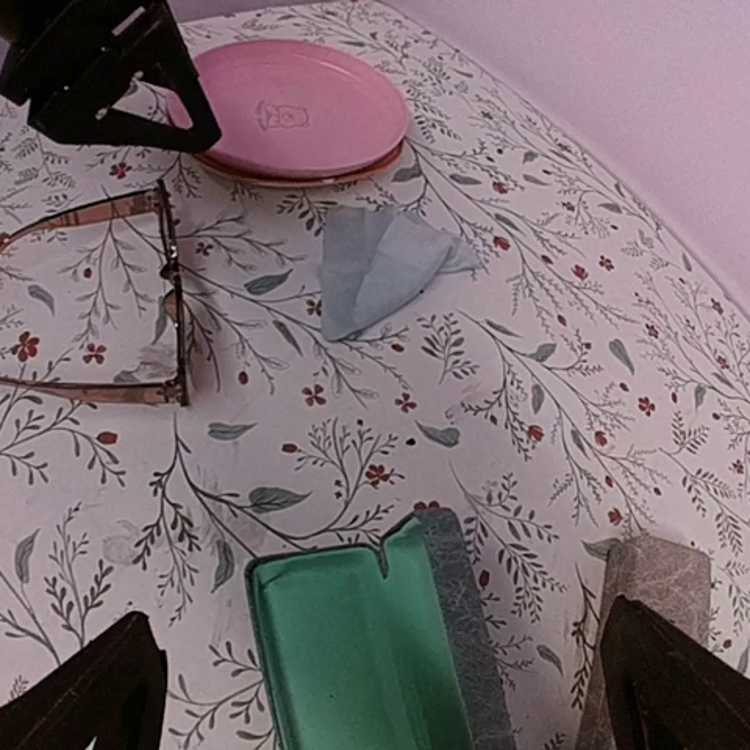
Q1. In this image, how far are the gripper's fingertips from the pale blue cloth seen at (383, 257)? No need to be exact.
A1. 0.28 metres.

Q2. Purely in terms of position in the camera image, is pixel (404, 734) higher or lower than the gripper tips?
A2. Lower.

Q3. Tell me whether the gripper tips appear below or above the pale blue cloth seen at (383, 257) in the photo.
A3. Below.

